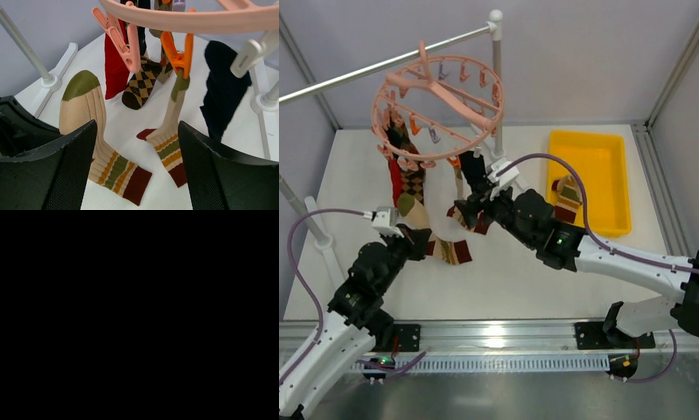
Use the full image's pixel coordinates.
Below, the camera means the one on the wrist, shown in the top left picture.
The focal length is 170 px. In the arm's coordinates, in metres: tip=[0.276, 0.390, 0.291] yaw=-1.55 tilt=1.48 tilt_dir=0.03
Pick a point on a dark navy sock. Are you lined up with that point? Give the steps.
Dark navy sock: pixel (224, 87)
Where the gripper would land if it went straight down: (153, 183)
Error right in the image ≈ 0.097 m
Error up in the image ≈ 0.057 m
Image right, in the arm's axes = (cos(yaw), sin(yaw)) = (cos(-1.55), sin(-1.55)) = (0.021, -1.000)
Image up, in the arm's axes = (-sin(yaw), cos(yaw)) = (1.000, 0.021)
Move = error right × image right + error up × image up = 0.097 × (0.021, -1.000) + 0.057 × (1.000, 0.021) = (0.059, -0.096) m
New position = tip + move = (0.276, 0.390) + (0.059, -0.096) = (0.335, 0.294) m
Length of the move = √(0.059² + (-0.096)²) = 0.113 m
Lined up (within 0.02 m)? 0.113 ≥ 0.02, so no
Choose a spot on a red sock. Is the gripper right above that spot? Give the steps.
Red sock: pixel (114, 65)
Where the gripper would land if it went straight down: (153, 183)
Error right in the image ≈ -0.068 m
Error up in the image ≈ 0.206 m
Image right, in the arm's axes = (cos(yaw), sin(yaw)) = (cos(-1.55), sin(-1.55)) = (0.021, -1.000)
Image up, in the arm's axes = (-sin(yaw), cos(yaw)) = (1.000, 0.021)
Move = error right × image right + error up × image up = -0.068 × (0.021, -1.000) + 0.206 × (1.000, 0.021) = (0.205, 0.072) m
New position = tip + move = (0.276, 0.390) + (0.205, 0.072) = (0.481, 0.462) m
Length of the move = √(0.205² + 0.072²) = 0.217 m
Lined up (within 0.02 m)? 0.217 ≥ 0.02, so no
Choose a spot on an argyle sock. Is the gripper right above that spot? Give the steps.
Argyle sock: pixel (141, 85)
Where the gripper would land if it went straight down: (153, 183)
Error right in the image ≈ -0.021 m
Error up in the image ≈ 0.244 m
Image right, in the arm's axes = (cos(yaw), sin(yaw)) = (cos(-1.55), sin(-1.55)) = (0.021, -1.000)
Image up, in the arm's axes = (-sin(yaw), cos(yaw)) = (1.000, 0.021)
Move = error right × image right + error up × image up = -0.021 × (0.021, -1.000) + 0.244 × (1.000, 0.021) = (0.244, 0.026) m
New position = tip + move = (0.276, 0.390) + (0.244, 0.026) = (0.520, 0.416) m
Length of the move = √(0.244² + 0.026²) = 0.245 m
Lined up (within 0.02 m)? 0.245 ≥ 0.02, so no
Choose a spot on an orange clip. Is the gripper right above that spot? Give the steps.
Orange clip: pixel (176, 57)
Where the gripper would land if it went straight down: (153, 183)
Error right in the image ≈ 0.044 m
Error up in the image ≈ 0.077 m
Image right, in the arm's axes = (cos(yaw), sin(yaw)) = (cos(-1.55), sin(-1.55)) = (0.021, -1.000)
Image up, in the arm's axes = (-sin(yaw), cos(yaw)) = (1.000, 0.021)
Move = error right × image right + error up × image up = 0.044 × (0.021, -1.000) + 0.077 × (1.000, 0.021) = (0.078, -0.042) m
New position = tip + move = (0.276, 0.390) + (0.078, -0.042) = (0.354, 0.348) m
Length of the move = √(0.078² + (-0.042)²) = 0.089 m
Lined up (within 0.02 m)? 0.089 ≥ 0.02, so no
